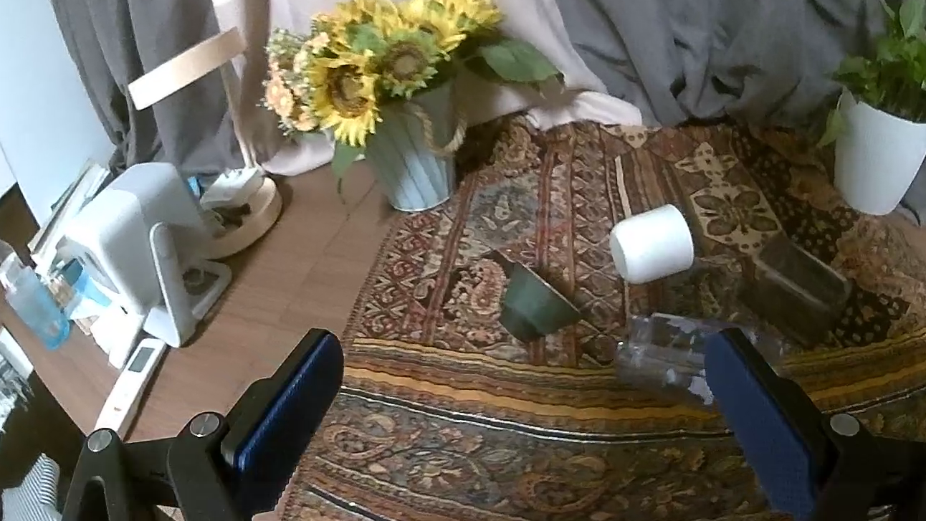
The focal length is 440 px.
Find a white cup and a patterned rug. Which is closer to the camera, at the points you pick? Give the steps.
White cup: pixel (651, 241), depth ≈ 39.1 cm
Patterned rug: pixel (530, 437), depth ≈ 30.4 cm
Comparison: 30.4 < 39.1
Closer: patterned rug
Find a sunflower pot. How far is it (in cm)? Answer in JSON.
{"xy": [415, 150], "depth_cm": 49.9}
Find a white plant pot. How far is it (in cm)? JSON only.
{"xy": [881, 158], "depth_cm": 39.0}
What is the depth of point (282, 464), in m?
0.069
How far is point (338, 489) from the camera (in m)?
0.271
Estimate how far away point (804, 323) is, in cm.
32.0
